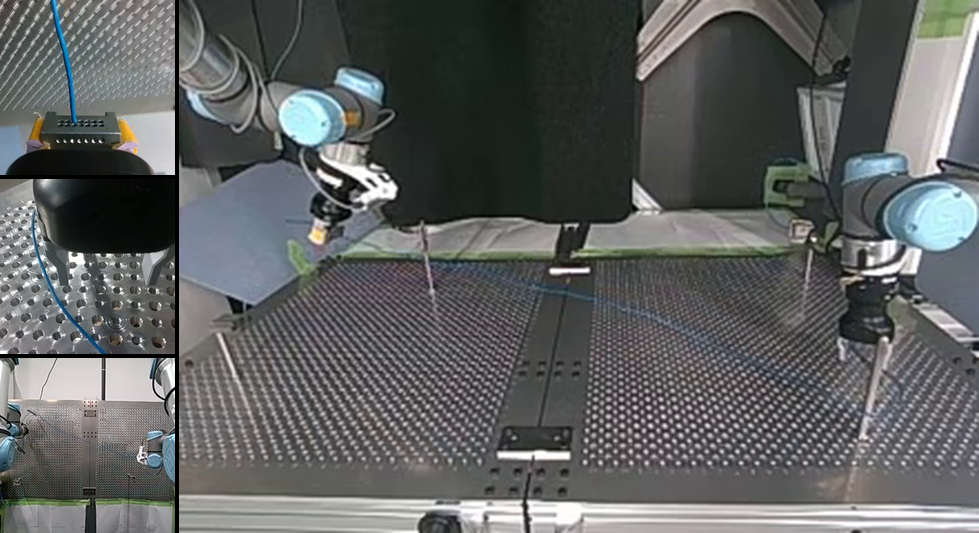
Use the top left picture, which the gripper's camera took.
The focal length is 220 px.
Input: Is pixel 147,144 set back farther from the camera than pixel 66,113? True or false?
Output: True.
Input: how far apart pixel 66,113 and pixel 147,144
(Unit: centimeters) Number only.
Output: 53.3
Input: When you look at this photo, can you tell me which of the two, pixel 162,47 or pixel 106,102, is positioned farther away from the camera that took it?
Output: pixel 106,102
Input: What's nearer the camera in this picture, pixel 137,91 or pixel 34,63?
Output: pixel 34,63
Input: Please give distance of pixel 80,34 from pixel 34,63. (Unit: centimeters) Number only.
Output: 9.0
Input: Depth estimate for pixel 80,34, please. (Unit: centimeters) Number only.
Output: 31.1
Input: How long would a straight line from pixel 162,47 to pixel 137,91 be, in centimeters? Number only.
Output: 10.2
